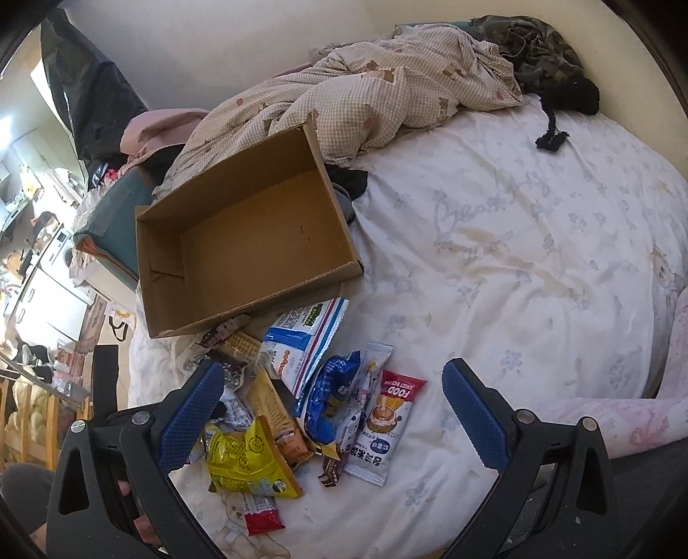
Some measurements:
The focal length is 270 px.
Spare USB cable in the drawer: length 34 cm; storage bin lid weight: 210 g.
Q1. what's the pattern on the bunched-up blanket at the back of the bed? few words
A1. Small checks

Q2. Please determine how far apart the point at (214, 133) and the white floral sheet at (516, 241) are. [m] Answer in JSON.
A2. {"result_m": 0.769}

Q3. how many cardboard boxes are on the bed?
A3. There is one cardboard box on the bed.

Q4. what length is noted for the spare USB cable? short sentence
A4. The spare USB cable is 34 cm long.

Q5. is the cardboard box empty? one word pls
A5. Yes

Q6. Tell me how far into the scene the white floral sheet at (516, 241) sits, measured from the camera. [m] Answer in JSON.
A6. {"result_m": 0.252}

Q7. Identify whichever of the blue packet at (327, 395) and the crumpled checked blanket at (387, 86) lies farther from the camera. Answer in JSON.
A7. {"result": "crumpled checked blanket"}

